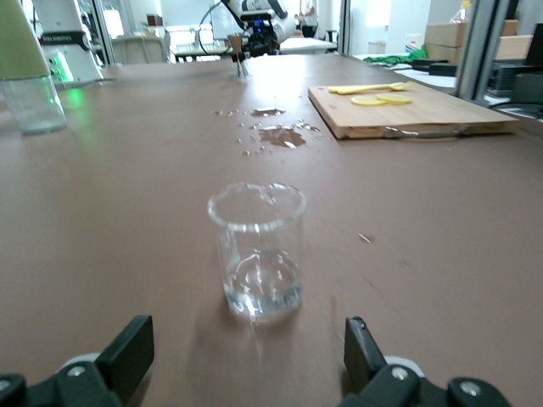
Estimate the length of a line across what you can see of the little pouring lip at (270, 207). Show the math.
True size: about 7.9 cm
Edge pixels: (207, 207), (305, 207)
Size in the image = 305 - 207 = 98 px
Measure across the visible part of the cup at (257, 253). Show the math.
True size: about 5.6 cm
Edge pixels: (219, 253), (300, 253)
Size in the image = 300 - 219 = 81 px
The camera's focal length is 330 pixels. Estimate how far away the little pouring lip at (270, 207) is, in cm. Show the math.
Depth = focal length * true size / size in the image = 330 * 7.9 / 98 = 26.6 cm
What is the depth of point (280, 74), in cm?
106.6
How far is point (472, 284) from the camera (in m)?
0.189
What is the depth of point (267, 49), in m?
0.986
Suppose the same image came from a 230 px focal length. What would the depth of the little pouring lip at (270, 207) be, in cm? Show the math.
Depth = focal length * true size / size in the image = 230 * 7.9 / 98 = 18.5 cm
